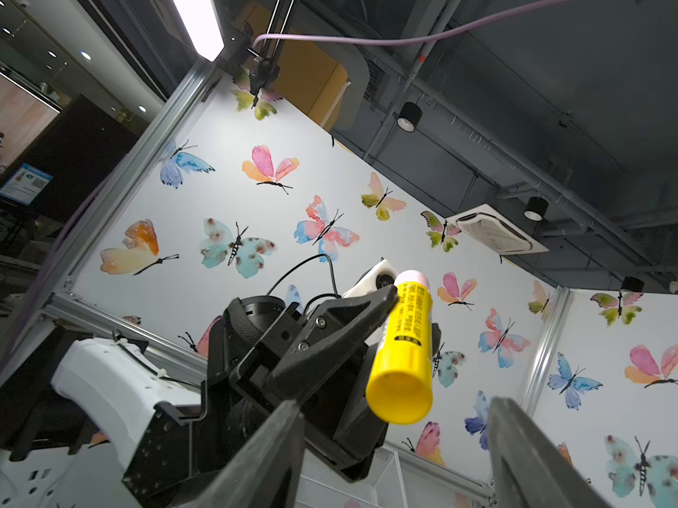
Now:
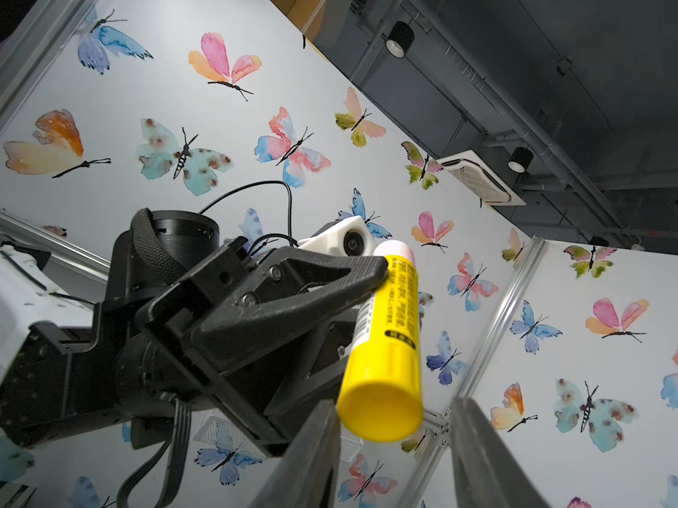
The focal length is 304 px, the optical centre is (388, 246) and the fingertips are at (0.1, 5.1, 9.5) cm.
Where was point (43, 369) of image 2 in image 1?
[168, 440]
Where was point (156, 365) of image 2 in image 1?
[252, 420]
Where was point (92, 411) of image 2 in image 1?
[210, 471]
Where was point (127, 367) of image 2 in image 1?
[232, 427]
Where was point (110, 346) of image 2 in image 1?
[216, 415]
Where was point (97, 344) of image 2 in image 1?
[207, 414]
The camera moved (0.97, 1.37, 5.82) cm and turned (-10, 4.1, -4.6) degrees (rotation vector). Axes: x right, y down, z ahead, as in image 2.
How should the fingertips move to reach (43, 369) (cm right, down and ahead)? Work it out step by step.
In image 1: (168, 440)
Lens distortion: small
Without the rotation = (168, 440) rotated by (10, -4.1, 4.6) degrees = (142, 363)
Disparity in x = 142 - 43 = 99 px
Pixels from centre = 142 - 388 = -246 px
Depth = (focal length · move right - pixels from centre · move ahead) / disparity = (304 · 0.97 - (-246) · 5.82) / 99 = (294.88 - (-1431.72)) / 99 = 1726.6 / 99 = 17.4 cm
Right of the camera ≈ -19.9 cm
Down from the camera ≈ 6.6 cm
From the fingertips = (right, down, depth) - fingertips = (-19.9, 6.6, 17.4) - (0.1, 5.1, 9.5) = (-20.0, 1.5, 7.9) cm
Is that point where the fingertips would close? no
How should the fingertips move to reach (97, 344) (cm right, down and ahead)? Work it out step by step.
In image 1: (207, 414)
Lens distortion: small
Without the rotation = (207, 414) rotated by (10, -4.1, 4.6) degrees = (180, 341)
Disparity in x = 180 - 97 = 83 px
Pixels from centre = 180 - 388 = -208 px
Depth = (focal length · move right - pixels from centre · move ahead) / disparity = (304 · 0.97 - (-208) · 5.82) / 83 = (294.88 - (-1210.56)) / 83 = 1505.44 / 83 = 18.1 cm
Right of the camera ≈ -17.4 cm
Down from the camera ≈ 5.5 cm
From the fingertips = (right, down, depth) - fingertips = (-17.4, 5.5, 18.1) - (0.1, 5.1, 9.5) = (-17.5, 0.4, 8.6) cm
Is that point where the fingertips would close? no
